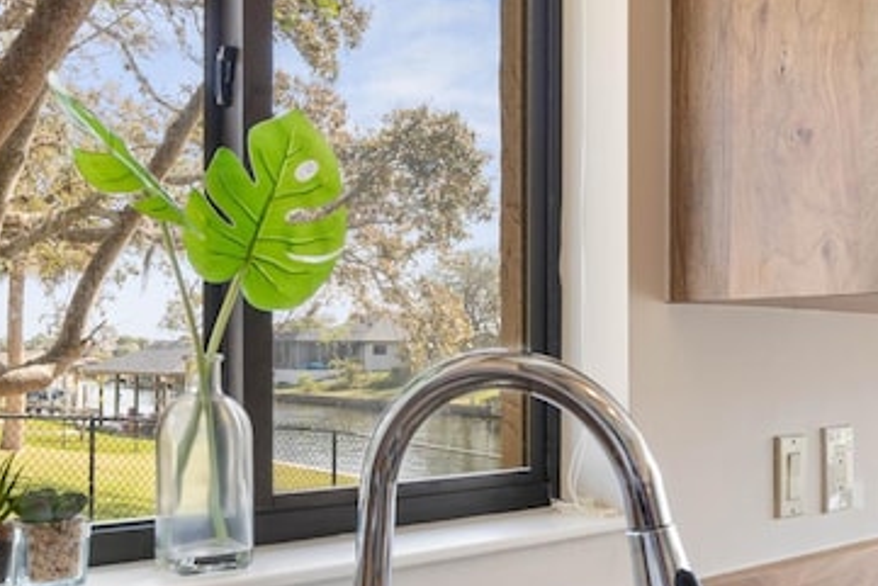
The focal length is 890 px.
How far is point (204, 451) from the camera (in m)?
0.843
